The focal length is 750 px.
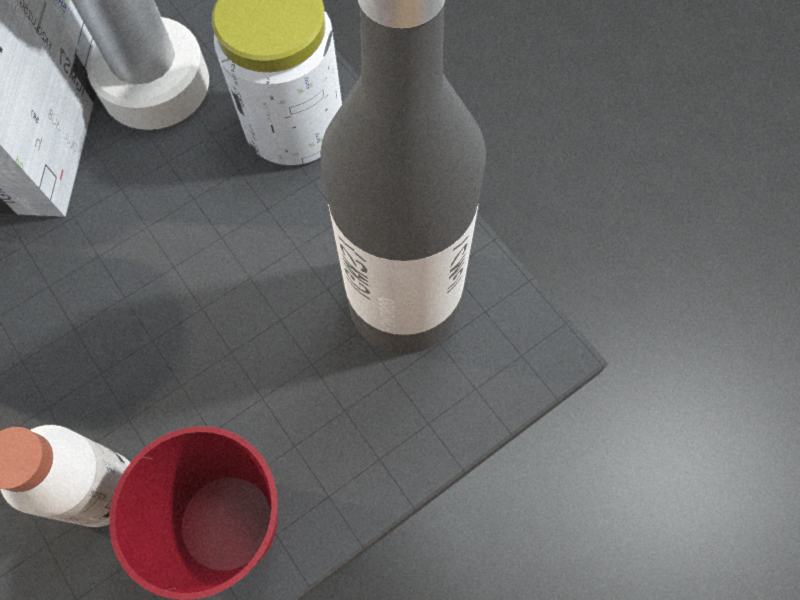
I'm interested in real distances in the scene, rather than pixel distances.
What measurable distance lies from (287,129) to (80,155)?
17.1 centimetres

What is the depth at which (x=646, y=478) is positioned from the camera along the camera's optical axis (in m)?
1.286

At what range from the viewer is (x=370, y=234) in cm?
34.4

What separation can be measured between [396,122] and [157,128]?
333 millimetres

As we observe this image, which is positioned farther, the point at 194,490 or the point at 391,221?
the point at 194,490

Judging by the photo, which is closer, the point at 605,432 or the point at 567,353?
the point at 567,353

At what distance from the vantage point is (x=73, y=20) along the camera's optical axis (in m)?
0.539

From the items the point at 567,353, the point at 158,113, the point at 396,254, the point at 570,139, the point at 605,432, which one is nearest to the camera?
the point at 396,254

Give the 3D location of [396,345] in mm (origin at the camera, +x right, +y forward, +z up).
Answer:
(-2, 487, -30)

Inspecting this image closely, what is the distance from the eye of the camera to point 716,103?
1.567 m

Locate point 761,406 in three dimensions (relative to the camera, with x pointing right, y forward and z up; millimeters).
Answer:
(642, 1330, -189)

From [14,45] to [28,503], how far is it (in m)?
0.279

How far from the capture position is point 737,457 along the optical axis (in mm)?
1298

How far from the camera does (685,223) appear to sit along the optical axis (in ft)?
4.805

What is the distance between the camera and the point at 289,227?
21.19 inches

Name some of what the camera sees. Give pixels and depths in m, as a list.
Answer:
- jar (279, 74): 0.461 m
- cup (193, 513): 0.462 m

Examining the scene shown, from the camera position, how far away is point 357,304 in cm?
45.2

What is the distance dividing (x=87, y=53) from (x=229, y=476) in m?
0.336
